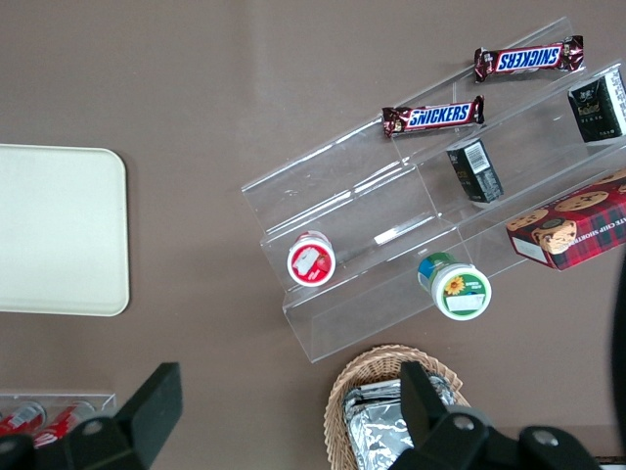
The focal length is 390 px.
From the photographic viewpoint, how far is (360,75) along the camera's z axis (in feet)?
1.777

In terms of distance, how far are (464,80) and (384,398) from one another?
18.05 inches

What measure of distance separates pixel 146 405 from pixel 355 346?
0.521m

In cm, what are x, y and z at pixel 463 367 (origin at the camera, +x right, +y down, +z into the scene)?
(22.7, 21.4, 61.5)

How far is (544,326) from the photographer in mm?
598

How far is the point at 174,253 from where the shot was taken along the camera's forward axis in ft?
1.930

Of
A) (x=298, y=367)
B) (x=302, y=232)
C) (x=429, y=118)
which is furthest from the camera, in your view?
(x=298, y=367)

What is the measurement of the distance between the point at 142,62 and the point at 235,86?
0.132m

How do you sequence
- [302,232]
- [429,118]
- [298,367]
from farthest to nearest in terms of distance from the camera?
[298,367], [302,232], [429,118]

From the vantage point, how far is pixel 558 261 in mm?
355

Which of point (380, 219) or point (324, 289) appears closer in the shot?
point (324, 289)

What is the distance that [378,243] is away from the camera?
578mm

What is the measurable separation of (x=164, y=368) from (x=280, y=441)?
0.586m

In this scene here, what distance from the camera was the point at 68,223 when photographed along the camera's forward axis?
58.8 cm

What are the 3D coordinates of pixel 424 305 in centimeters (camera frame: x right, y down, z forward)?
(13.7, 9.6, 50.3)

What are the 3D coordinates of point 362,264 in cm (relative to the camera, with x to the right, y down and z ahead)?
(6.2, 4.7, 55.8)

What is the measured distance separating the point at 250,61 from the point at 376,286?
1.212ft

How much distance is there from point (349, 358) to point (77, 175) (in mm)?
494

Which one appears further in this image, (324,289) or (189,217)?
(189,217)

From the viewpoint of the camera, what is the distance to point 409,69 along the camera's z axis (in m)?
0.538

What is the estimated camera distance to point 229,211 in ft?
1.887

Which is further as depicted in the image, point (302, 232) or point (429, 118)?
point (302, 232)

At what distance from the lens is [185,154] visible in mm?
563
